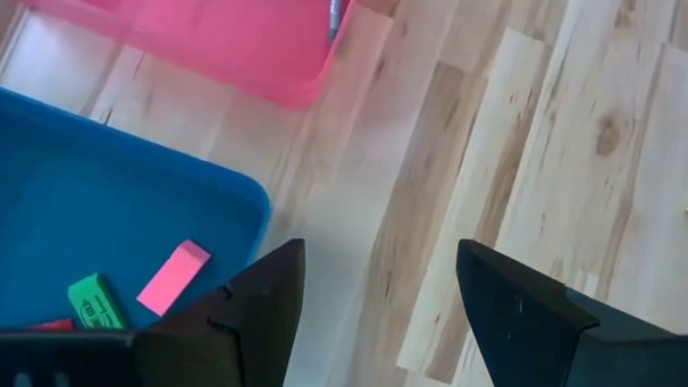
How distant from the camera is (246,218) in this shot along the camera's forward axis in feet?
0.873

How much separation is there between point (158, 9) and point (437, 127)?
22.9cm

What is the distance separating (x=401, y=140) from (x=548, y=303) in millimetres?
223

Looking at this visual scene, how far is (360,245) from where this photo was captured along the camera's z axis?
0.270m

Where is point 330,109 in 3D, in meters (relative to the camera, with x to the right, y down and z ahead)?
(-0.010, -0.064, 0.280)

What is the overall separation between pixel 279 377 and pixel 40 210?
264mm

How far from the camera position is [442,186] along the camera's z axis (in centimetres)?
27.9

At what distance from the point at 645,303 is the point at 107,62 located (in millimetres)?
449

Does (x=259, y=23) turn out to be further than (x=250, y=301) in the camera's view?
Yes

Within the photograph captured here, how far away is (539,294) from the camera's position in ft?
0.231

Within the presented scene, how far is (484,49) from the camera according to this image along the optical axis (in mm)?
294

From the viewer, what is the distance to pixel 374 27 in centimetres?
28.9

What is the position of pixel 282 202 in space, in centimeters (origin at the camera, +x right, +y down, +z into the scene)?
(-4.5, 0.7, 27.0)

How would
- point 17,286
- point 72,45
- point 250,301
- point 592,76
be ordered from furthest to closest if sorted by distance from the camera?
point 592,76, point 72,45, point 17,286, point 250,301

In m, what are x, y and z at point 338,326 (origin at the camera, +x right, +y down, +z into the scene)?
(-0.003, 0.095, 0.263)

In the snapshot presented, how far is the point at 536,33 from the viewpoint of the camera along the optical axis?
298mm

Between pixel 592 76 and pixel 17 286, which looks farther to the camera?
pixel 592 76

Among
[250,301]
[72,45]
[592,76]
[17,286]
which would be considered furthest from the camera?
[592,76]

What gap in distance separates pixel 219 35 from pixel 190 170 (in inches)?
4.25

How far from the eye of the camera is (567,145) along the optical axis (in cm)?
28.9

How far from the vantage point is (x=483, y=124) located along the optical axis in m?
0.287

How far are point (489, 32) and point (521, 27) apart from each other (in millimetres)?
28
